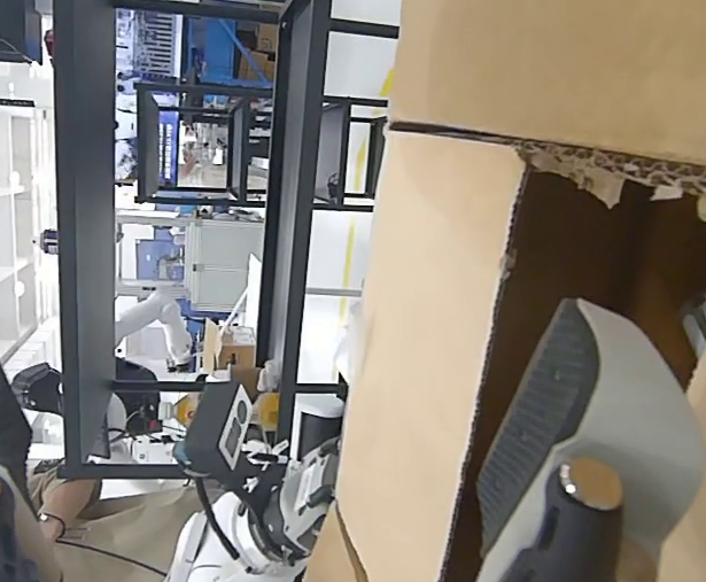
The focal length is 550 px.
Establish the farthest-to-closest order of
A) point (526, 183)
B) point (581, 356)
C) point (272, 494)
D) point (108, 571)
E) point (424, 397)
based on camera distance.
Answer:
1. point (108, 571)
2. point (272, 494)
3. point (424, 397)
4. point (526, 183)
5. point (581, 356)

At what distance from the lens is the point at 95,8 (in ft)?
2.549

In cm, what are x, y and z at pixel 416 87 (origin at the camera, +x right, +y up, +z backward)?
(2.7, 8.5, -23.7)

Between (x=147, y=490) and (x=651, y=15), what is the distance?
3.488 feet

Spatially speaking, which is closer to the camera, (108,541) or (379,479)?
(379,479)

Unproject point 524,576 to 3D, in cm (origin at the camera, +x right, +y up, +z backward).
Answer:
(2.0, -3.4, -6.8)

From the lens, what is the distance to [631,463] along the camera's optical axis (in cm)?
7.9

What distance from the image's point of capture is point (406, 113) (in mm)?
251

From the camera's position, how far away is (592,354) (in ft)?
0.287

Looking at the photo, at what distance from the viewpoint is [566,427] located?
8.2 centimetres

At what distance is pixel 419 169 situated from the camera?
262mm

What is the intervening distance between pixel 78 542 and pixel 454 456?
0.911m

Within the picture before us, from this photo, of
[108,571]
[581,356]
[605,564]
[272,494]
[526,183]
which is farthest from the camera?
[108,571]

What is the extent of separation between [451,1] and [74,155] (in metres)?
0.659

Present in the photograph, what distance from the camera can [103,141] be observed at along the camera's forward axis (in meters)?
0.890

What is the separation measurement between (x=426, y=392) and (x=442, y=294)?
44mm

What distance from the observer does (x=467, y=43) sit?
0.611 feet

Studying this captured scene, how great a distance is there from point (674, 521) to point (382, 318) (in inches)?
8.78

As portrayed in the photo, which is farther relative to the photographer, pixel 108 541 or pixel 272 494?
pixel 108 541

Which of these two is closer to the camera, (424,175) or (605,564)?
(605,564)

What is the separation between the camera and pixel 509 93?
164 millimetres

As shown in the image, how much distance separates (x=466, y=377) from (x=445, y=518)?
0.191ft

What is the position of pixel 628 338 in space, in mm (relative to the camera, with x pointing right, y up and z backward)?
(43, -8, -90)
